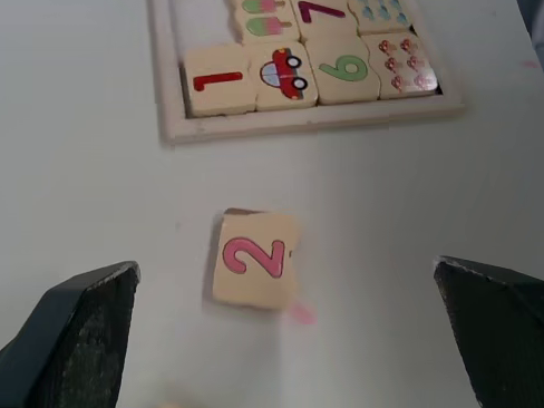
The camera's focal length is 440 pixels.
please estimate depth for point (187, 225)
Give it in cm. 16.1 cm.
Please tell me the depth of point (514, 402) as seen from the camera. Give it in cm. 7.4 cm.
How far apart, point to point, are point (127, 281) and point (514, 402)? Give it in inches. 3.0 in.
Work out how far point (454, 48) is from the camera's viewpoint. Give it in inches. 8.7 in.
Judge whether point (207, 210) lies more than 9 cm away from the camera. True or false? True.
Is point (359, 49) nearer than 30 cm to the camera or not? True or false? True.
